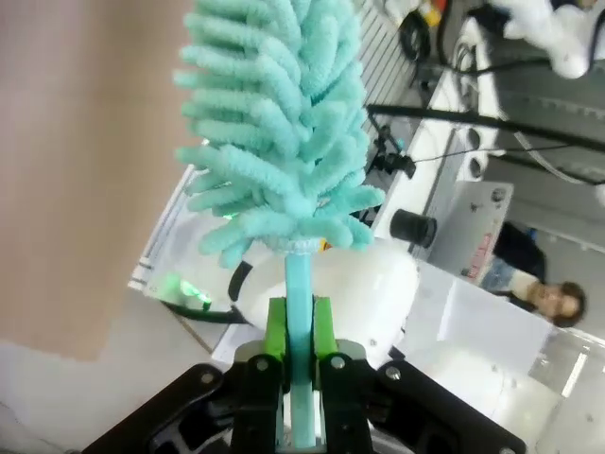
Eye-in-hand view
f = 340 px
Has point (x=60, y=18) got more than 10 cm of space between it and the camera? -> Yes.
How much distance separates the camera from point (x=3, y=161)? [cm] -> 25.6 cm.
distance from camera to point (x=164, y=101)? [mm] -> 384 mm.
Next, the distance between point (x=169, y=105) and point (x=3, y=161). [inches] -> 8.5 in.
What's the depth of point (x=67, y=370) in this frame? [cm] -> 110.6 cm.
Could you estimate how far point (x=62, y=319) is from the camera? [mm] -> 357 mm.
